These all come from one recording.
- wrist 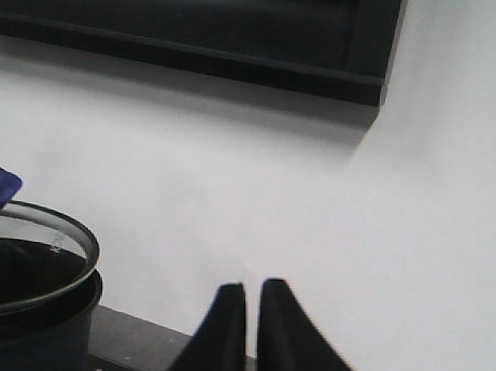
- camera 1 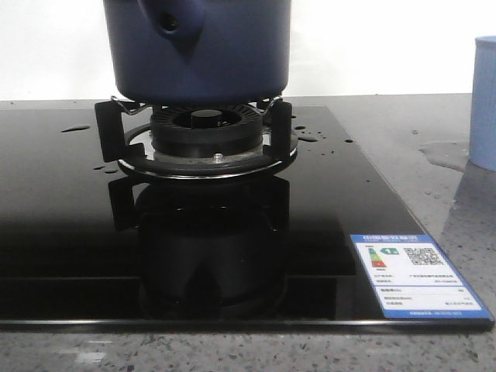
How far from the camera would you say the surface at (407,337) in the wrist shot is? 56.1 centimeters.
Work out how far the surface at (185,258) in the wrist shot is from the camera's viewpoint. 61.8 centimeters.
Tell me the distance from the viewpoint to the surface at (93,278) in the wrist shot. 39.3 centimeters.
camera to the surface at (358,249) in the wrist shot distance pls 56.0 centimeters.
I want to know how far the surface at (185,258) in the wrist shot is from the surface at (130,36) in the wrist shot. 25.6 centimeters.
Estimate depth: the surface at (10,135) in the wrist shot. 65.7 centimeters.
